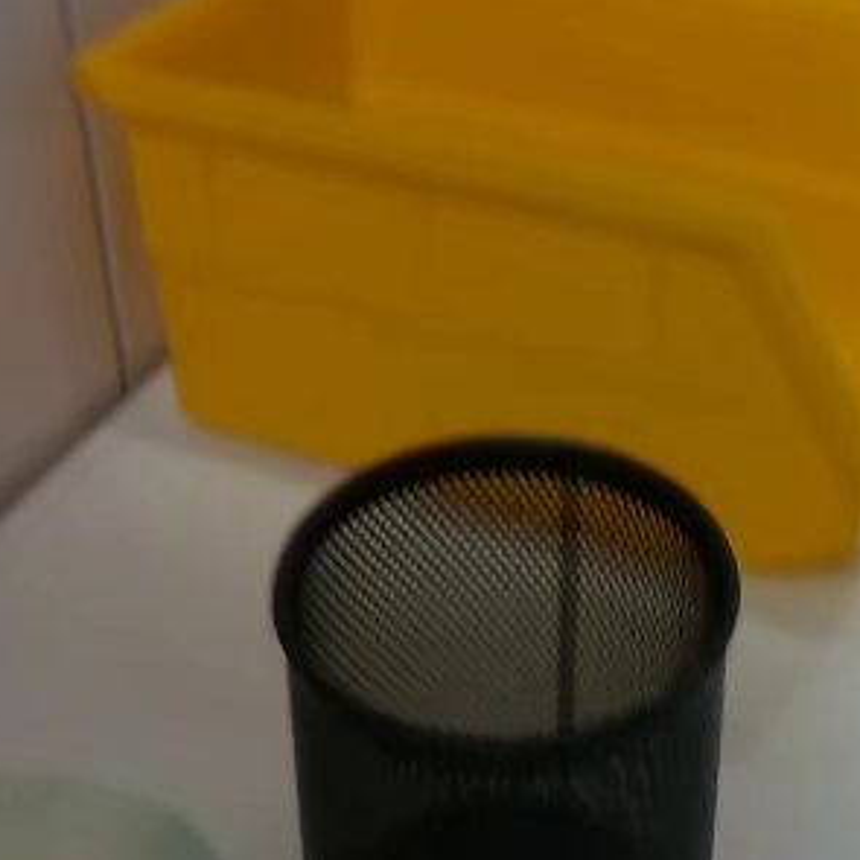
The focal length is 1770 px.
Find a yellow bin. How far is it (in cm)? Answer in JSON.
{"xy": [552, 217], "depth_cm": 42.0}
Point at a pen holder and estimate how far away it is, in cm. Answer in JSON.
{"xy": [505, 692], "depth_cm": 36.8}
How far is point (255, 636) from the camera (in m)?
0.45
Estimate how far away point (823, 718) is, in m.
0.43
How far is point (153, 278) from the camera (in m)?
0.54
